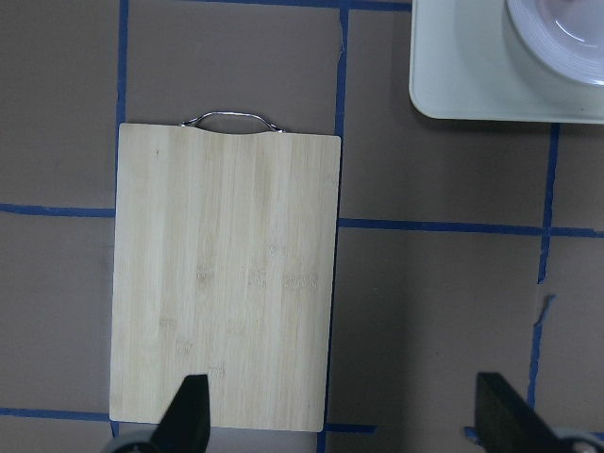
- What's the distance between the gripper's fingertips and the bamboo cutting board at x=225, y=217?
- 34.6 cm from the fingertips.
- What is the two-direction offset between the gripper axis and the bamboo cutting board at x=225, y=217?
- It's 10.3 cm left and 3.2 cm up in the gripper's frame.
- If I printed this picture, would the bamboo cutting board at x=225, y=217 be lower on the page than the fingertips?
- No.
